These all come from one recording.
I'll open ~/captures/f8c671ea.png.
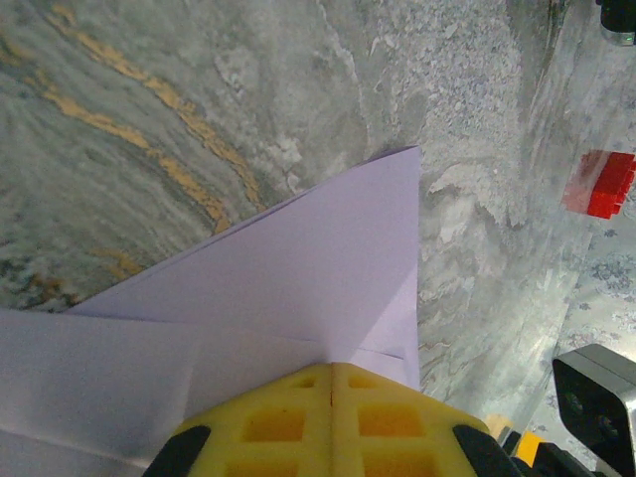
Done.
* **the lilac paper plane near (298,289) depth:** 8 centimetres.
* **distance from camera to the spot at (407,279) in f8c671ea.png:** 11 centimetres.
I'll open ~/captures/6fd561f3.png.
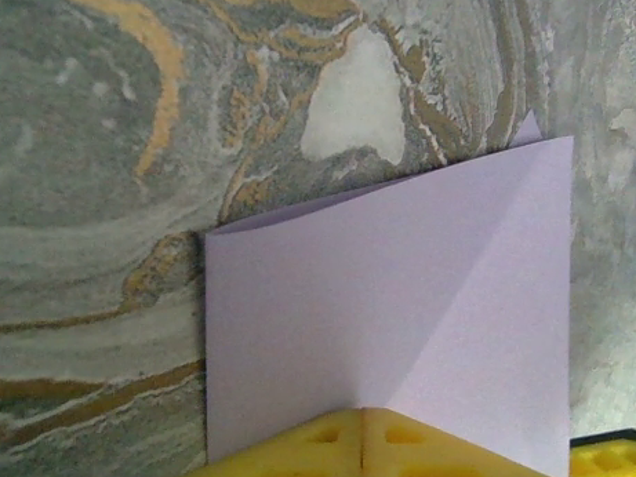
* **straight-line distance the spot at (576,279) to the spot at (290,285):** 13 centimetres.
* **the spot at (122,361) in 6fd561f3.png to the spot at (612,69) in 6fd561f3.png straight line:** 14 centimetres.
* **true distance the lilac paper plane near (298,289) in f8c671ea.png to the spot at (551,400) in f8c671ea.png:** 71 centimetres.
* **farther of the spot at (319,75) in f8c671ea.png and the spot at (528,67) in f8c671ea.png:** The spot at (528,67) in f8c671ea.png.
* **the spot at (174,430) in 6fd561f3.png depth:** 7 centimetres.
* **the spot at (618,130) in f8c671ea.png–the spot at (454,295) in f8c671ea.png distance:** 35 centimetres.
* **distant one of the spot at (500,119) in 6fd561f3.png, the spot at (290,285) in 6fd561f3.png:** The spot at (500,119) in 6fd561f3.png.
